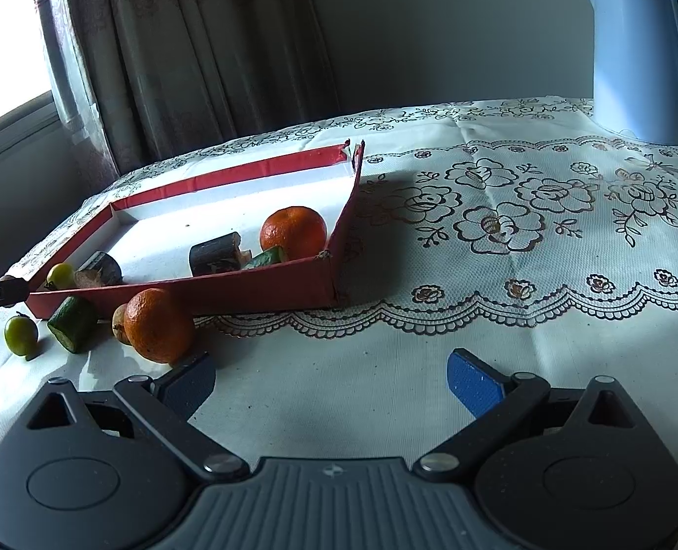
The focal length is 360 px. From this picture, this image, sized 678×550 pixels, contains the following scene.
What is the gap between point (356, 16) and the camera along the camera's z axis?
1.007m

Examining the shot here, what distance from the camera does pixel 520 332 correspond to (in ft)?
0.527

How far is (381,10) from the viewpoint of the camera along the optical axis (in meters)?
0.954

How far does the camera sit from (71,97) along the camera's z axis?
24.90 inches

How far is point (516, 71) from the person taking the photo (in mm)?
868

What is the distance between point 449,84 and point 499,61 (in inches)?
7.22

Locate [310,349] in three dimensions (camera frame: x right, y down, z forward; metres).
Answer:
(-0.014, 0.038, 0.185)

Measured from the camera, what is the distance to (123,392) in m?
0.078

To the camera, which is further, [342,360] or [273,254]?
[273,254]

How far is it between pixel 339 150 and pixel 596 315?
26.2cm

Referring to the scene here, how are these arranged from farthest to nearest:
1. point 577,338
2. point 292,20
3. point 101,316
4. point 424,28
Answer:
point 292,20 > point 424,28 > point 101,316 > point 577,338

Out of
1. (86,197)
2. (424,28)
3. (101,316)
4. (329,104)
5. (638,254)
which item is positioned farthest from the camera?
(329,104)

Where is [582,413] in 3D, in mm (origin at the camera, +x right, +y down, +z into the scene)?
(55, 31, 66)

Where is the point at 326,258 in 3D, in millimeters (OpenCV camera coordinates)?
(-7, -8, 189)

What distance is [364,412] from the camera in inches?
5.83

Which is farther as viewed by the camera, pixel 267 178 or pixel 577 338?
pixel 267 178

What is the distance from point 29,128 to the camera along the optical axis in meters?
0.627

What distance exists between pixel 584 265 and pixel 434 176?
0.172 meters

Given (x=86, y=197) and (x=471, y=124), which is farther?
(x=86, y=197)

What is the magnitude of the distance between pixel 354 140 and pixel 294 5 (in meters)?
0.956

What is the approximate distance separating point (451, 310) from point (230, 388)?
0.119 m

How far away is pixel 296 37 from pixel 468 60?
580 millimetres

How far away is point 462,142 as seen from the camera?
1.254 feet
